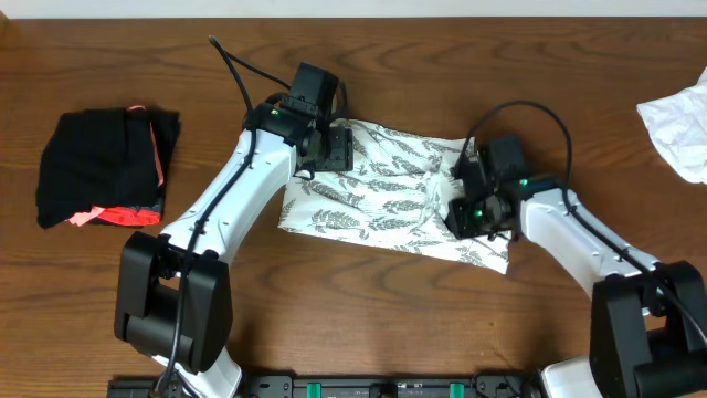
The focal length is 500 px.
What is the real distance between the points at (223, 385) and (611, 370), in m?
0.451
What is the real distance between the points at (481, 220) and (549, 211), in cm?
19.4
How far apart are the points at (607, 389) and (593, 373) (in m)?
0.022
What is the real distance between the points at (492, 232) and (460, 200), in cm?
7.4
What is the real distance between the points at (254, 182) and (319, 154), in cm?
20.6
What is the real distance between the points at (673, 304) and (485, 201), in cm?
31.8
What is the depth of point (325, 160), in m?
0.756
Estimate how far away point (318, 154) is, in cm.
70.9
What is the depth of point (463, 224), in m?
0.800
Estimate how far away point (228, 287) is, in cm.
46.6
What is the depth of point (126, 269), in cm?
44.6
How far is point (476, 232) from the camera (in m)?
0.804
